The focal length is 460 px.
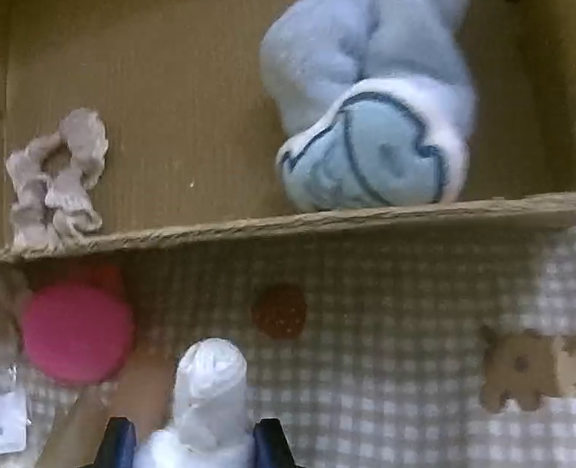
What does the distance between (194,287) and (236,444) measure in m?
0.086

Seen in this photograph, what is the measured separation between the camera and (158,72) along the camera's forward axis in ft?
0.668

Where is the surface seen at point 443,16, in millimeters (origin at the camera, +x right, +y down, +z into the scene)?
(52, -70, 130)

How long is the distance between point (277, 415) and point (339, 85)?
0.368 ft

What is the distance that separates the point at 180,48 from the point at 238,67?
0.032 metres

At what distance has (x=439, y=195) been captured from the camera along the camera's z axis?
0.123 meters

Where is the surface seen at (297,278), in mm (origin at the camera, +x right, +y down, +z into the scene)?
(4, 17, 172)

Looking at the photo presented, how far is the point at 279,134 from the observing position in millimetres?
186

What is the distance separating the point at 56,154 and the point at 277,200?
0.123 metres

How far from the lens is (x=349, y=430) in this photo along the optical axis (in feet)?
0.449

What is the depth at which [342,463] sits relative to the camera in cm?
13.0

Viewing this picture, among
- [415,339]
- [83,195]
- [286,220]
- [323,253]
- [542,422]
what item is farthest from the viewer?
[83,195]

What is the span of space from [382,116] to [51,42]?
0.204 m

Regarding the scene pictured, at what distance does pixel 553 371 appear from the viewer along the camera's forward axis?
4.97 inches

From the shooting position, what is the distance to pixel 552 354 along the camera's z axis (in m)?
0.130

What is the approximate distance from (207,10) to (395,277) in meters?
0.148

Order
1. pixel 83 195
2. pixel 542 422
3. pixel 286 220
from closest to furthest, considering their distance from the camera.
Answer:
pixel 286 220
pixel 542 422
pixel 83 195

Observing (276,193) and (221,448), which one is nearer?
(221,448)

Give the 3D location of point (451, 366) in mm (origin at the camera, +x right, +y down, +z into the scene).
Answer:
(55, 41, 140)

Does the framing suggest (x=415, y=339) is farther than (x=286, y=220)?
Yes

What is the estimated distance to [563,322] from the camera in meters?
0.135

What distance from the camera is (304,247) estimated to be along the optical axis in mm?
177
